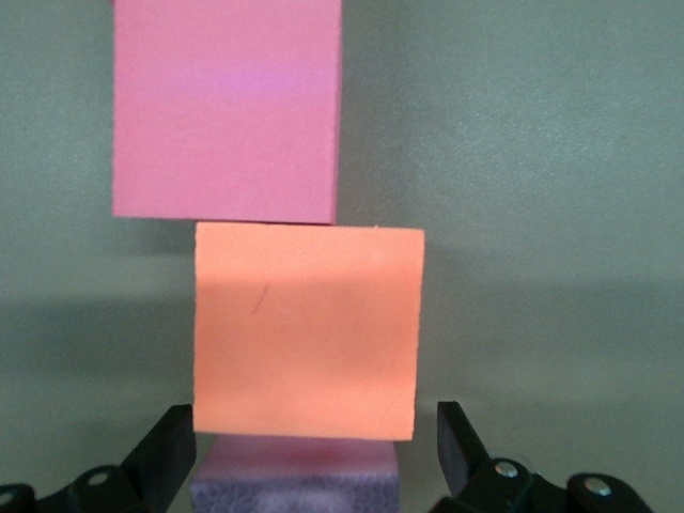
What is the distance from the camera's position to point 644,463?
0.179 metres

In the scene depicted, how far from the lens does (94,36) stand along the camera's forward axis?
16.6 cm

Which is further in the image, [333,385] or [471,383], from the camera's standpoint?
[471,383]

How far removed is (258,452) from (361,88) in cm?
14.0

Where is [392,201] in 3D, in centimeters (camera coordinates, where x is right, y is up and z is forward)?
(2.0, 2.3, 17.1)

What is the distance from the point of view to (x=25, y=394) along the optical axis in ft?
0.582

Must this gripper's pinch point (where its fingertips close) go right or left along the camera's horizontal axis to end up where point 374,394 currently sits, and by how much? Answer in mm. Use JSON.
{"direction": "right", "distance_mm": 19}

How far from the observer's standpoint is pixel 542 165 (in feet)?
0.555

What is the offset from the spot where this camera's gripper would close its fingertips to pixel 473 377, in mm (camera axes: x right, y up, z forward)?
(66, 9, 12)

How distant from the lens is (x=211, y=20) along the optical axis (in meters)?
0.106

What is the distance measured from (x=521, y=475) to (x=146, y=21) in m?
0.149

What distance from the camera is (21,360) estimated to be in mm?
176

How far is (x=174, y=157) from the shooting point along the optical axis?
109 millimetres

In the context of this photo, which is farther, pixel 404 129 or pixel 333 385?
pixel 404 129

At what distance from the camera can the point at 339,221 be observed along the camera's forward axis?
17.1 centimetres

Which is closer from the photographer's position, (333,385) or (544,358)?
(333,385)

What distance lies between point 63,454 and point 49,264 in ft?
0.275

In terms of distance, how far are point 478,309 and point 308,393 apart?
9.0 centimetres

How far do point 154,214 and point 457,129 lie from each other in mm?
120

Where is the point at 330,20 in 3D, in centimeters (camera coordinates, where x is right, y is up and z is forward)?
(-0.4, 6.2, 10.7)

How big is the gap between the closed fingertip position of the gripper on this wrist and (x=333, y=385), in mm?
55

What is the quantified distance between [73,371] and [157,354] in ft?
0.124

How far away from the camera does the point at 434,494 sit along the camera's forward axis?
0.180 metres

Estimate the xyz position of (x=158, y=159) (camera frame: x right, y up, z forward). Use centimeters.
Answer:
(-4.9, 2.6, 10.9)

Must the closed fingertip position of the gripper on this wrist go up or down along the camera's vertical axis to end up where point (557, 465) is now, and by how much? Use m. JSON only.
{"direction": "down", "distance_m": 0.031}
